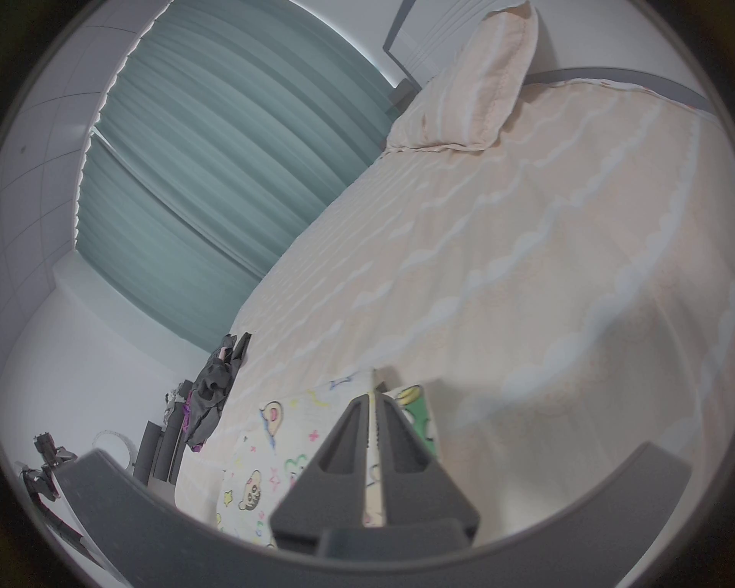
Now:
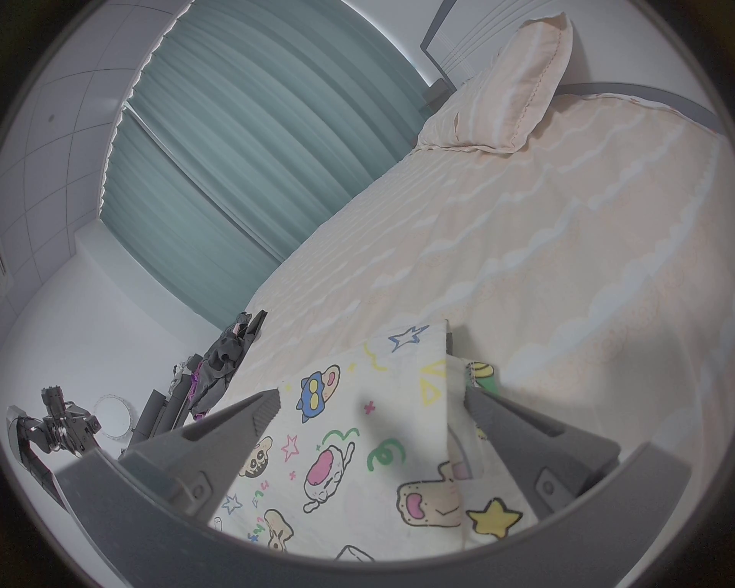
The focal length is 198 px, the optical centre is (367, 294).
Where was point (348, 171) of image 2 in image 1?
[321, 179]
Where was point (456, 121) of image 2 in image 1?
[424, 121]
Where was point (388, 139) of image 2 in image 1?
[357, 143]
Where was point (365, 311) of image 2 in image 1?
[348, 332]
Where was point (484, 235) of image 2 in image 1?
[464, 243]
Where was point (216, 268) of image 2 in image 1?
[196, 291]
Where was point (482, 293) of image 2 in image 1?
[468, 309]
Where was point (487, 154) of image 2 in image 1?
[458, 152]
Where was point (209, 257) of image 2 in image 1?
[188, 280]
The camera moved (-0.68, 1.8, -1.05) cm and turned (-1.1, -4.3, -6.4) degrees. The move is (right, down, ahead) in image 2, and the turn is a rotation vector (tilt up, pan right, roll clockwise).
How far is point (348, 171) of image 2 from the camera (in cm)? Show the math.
In image 1: (321, 179)
Lens distortion: too large to triangulate
Depth by eye ≈ 126.3 cm
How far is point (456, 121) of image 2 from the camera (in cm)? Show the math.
In image 1: (424, 121)
Lens distortion: too large to triangulate
Depth by eye ≈ 35.9 cm
